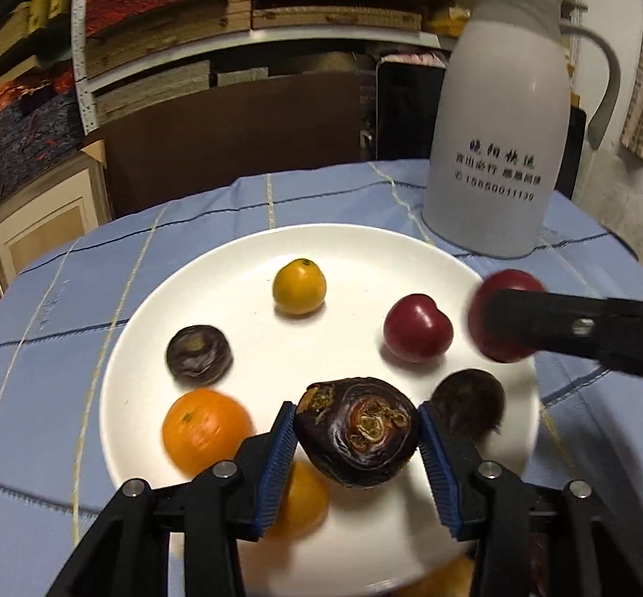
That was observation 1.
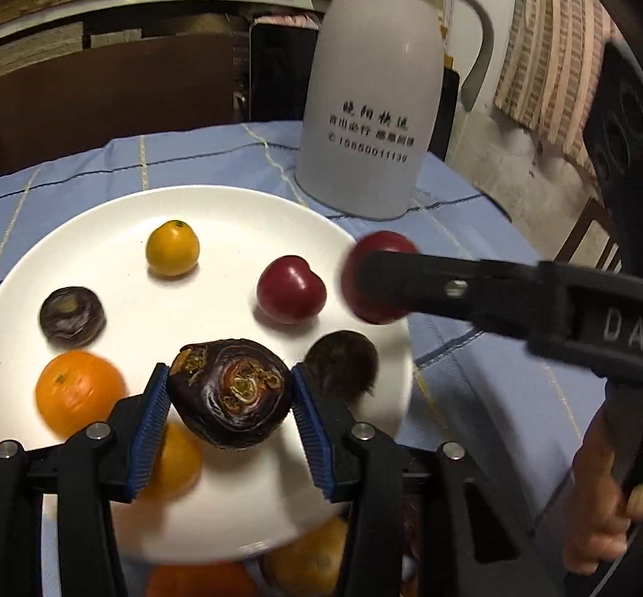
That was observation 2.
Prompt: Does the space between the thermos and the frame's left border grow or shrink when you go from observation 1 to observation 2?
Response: shrink

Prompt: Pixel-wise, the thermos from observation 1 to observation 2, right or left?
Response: left

